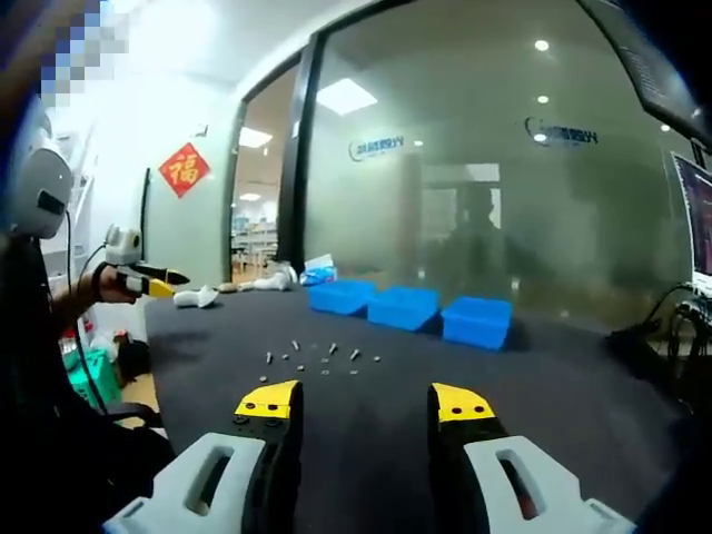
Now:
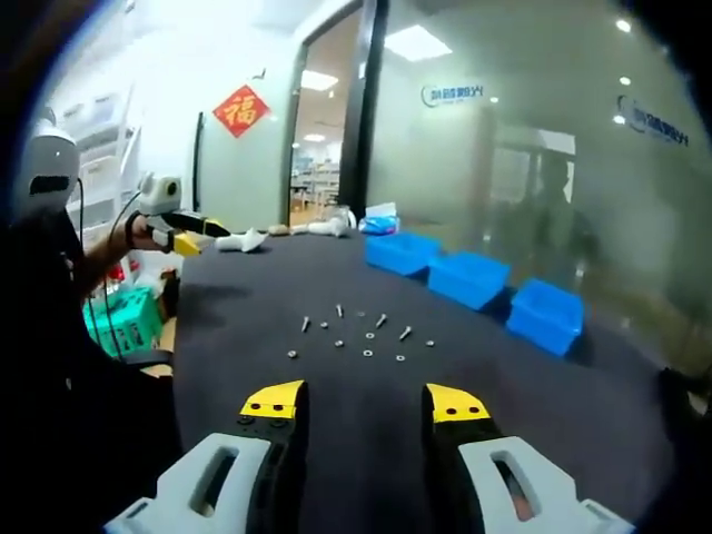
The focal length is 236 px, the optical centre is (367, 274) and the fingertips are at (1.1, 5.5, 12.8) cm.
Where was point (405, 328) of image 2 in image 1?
[354, 351]
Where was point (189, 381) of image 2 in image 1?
[175, 407]
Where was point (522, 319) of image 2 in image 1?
[455, 327]
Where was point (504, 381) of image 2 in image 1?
[450, 377]
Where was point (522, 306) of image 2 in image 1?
[453, 316]
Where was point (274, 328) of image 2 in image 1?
[242, 362]
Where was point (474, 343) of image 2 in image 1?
[416, 354]
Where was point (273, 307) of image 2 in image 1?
[237, 347]
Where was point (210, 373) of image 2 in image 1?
[194, 400]
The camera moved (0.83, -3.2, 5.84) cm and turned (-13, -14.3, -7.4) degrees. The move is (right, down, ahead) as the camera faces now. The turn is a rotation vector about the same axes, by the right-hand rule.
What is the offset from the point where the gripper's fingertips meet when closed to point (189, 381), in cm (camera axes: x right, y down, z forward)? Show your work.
Match in image 1: (175, 407)
Lens distortion: too large to triangulate
Estimated depth ≈ 16.7 cm
Right of the camera ≈ -17.7 cm
Down from the camera ≈ 10.6 cm
Offset = (right, down, depth) − fingertips = (-17.7, 10.6, 16.7) − (1.1, 5.5, 12.8) = (-18.8, 5.1, 3.9) cm
If I closed now, would that point be between the fingertips? no
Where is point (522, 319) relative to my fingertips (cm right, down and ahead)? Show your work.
Match in image 1: (455, 327)
Lens distortion: too large to triangulate
Estimated depth ≈ 28.6 cm
Right of the camera ≈ 22.5 cm
Down from the camera ≈ 6.6 cm
Offset = (right, down, depth) − fingertips = (22.5, 6.6, 28.6) − (1.1, 5.5, 12.8) = (21.4, 1.1, 15.8) cm
If I closed now, would that point be between the fingertips? no
